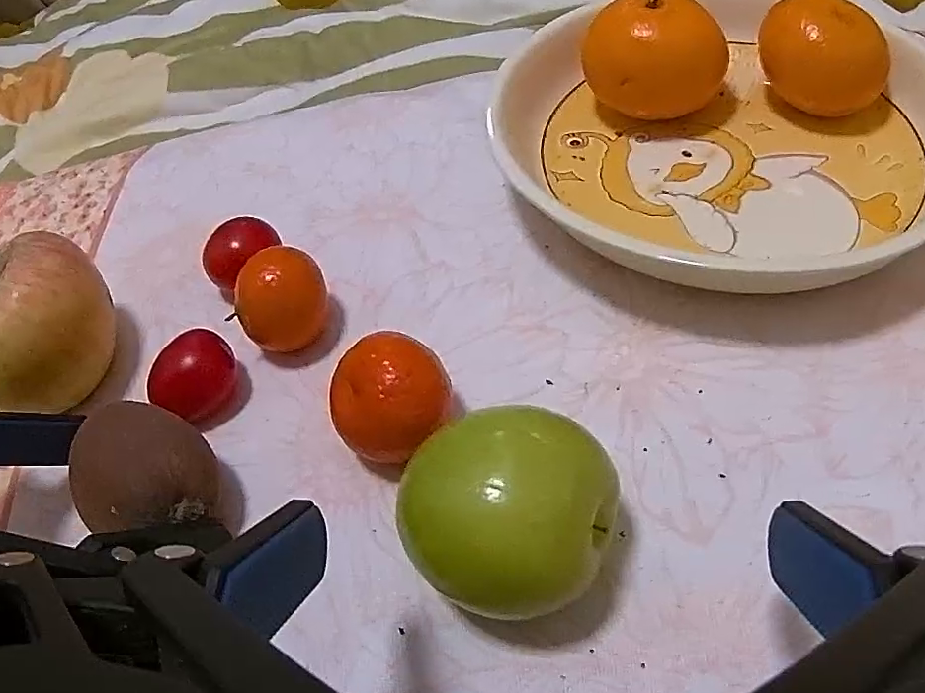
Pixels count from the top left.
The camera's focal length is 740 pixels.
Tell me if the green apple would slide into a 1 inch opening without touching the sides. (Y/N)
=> N
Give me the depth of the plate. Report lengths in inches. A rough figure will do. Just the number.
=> 11
